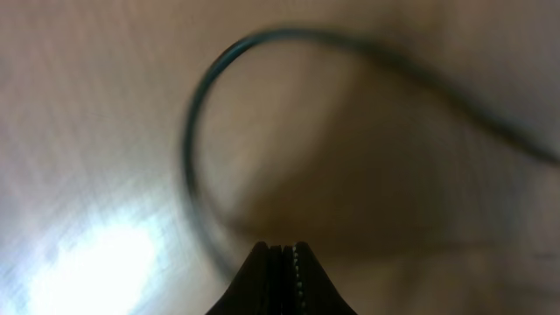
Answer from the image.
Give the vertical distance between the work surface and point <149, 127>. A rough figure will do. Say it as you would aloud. zero inches
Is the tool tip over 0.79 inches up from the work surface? yep
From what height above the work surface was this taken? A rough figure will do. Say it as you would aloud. five inches
